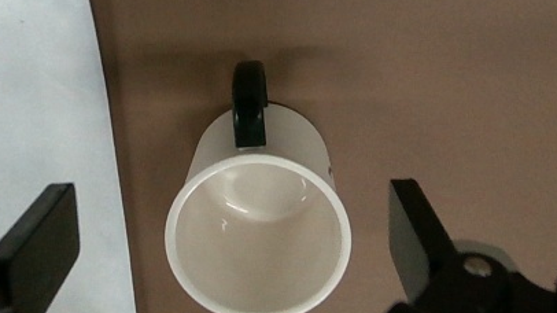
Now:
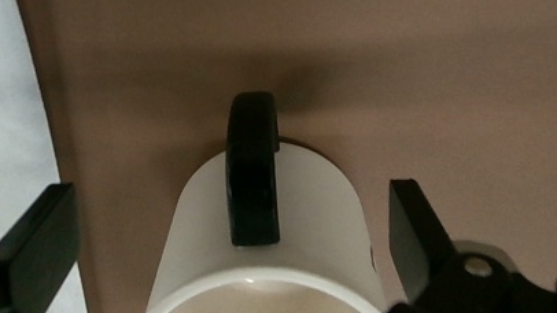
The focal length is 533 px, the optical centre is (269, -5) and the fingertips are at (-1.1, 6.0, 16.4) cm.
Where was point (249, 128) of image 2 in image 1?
[246, 78]
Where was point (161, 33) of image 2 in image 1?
[187, 28]
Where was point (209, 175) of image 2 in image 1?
[219, 125]
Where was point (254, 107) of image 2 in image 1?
[249, 68]
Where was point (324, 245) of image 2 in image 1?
[296, 151]
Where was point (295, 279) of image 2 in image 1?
[277, 163]
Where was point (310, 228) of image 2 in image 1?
[288, 144]
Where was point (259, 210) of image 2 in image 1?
[255, 122]
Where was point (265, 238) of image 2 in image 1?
[257, 141]
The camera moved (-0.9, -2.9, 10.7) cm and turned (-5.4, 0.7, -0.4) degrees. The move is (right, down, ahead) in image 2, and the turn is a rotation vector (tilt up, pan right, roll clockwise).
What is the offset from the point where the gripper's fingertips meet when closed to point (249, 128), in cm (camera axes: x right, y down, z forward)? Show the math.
Match in image 1: (246, 78)
Lens distortion: small
With the camera's turn undone = (246, 78) rotated by (5.4, -0.7, 0.4) degrees = (239, 27)
Shift in y = 27 − 128 = -101 px
Pixels from centre = 27 − (-5) = 32 px
Depth = (focal length × move down − pixels from centre × move ahead) ÷ shift = (533 × (-2.9) − 32 × 10.7) ÷ (-101) = (-1545.7 − 342.4) ÷ (-101) = -1888.1 ÷ (-101) = 18.7 cm
Right of the camera = (x − centre x) × depth ÷ focal length = (249 − 269) × 18.7 ÷ 533 = -0.7 cm
Down from the camera = (y − centre y) × depth ÷ focal length = (128 − (-5)) × 18.7 ÷ 533 = 4.7 cm
From the fingertips = (right, down, depth) − fingertips = (-0.7, 4.7, 18.7) − (-1.1, 6.0, 16.4) = (0.4, -1.3, 2.3) cm
If I closed now, would that point be between the fingertips? no
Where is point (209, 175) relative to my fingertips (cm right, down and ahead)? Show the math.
Match in image 1: (219, 125)
Lens distortion: small
With the camera's turn undone = (219, 125) rotated by (5.4, -0.7, 0.4) degrees = (213, 73)
Shift in y = 73 − 175 = -102 px
Pixels from centre = 73 − (-5) = 78 px
Depth = (focal length × move down − pixels from centre × move ahead) ÷ shift = (533 × (-2.9) − 78 × 10.7) ÷ (-102) = (-1545.7 − 834.6) ÷ (-102) = -2380.3 ÷ (-102) = 23.3 cm
Right of the camera = (x − centre x) × depth ÷ focal length = (209 − 269) × 23.3 ÷ 533 = -2.6 cm
Down from the camera = (y − centre y) × depth ÷ focal length = (175 − (-5)) × 23.3 ÷ 533 = 7.9 cm
From the fingertips = (right, down, depth) − fingertips = (-2.6, 7.9, 23.3) − (-1.1, 6.0, 16.4) = (-1.5, 1.9, 6.9) cm
If I closed now, would that point be between the fingertips? no
